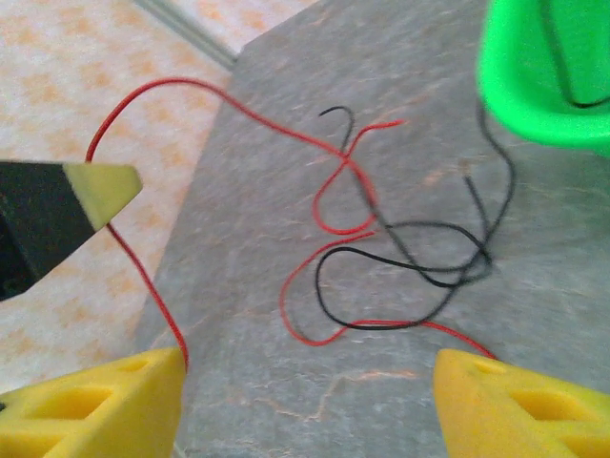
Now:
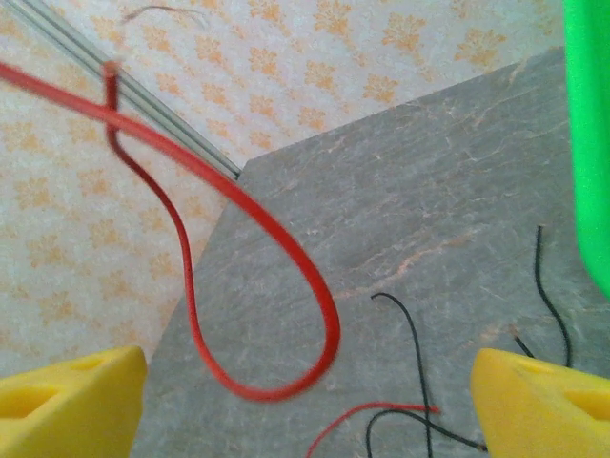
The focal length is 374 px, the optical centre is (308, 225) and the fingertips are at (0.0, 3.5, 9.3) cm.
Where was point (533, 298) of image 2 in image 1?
[475, 140]
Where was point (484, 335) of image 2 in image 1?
[429, 178]
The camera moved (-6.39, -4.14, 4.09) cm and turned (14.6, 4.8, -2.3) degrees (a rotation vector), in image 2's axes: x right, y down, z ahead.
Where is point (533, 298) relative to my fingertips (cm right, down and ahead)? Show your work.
Same point in image 1: (475, 140)
Lens distortion: small
Corrected for the turn = (475, 140) rotated by (-14.6, -4.8, 2.3) degrees = (437, 244)
Shift in x = 437 − 533 = -96 px
Pixels from centre = 437 − 308 = 129 px
Depth = (focal length × move right − pixels from centre × move ahead) / shift = (374 × (-6.39) − 129 × 4.09) / (-96) = (-2389.86 − 527.61) / (-96) = -2917.47 / (-96) = 30.4 cm
Right of the camera ≈ 18.5 cm
Down from the camera ≈ 5.9 cm
Offset = (right, down, depth) − fingertips = (18.5, 5.9, 30.4) − (0.0, 3.5, 9.3) = (18.5, 2.4, 21.1) cm
Between the fingers? no
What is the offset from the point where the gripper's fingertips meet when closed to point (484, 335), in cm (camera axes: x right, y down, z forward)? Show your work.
Same point in image 1: (429, 178)
Lens distortion: small
Corrected for the turn = (429, 178) rotated by (-14.6, -4.8, 2.3) degrees = (395, 278)
Shift in x = 395 − 484 = -89 px
Pixels from centre = 395 − 308 = 87 px
Depth = (focal length × move right − pixels from centre × move ahead) / shift = (374 × (-6.39) − 87 × 4.09) / (-89) = (-2389.86 − 355.83) / (-89) = -2745.69 / (-89) = 30.9 cm
Right of the camera ≈ 14.7 cm
Down from the camera ≈ 9.1 cm
Offset = (right, down, depth) − fingertips = (14.7, 9.1, 30.9) − (0.0, 3.5, 9.3) = (14.7, 5.6, 21.6) cm
Between the fingers? no
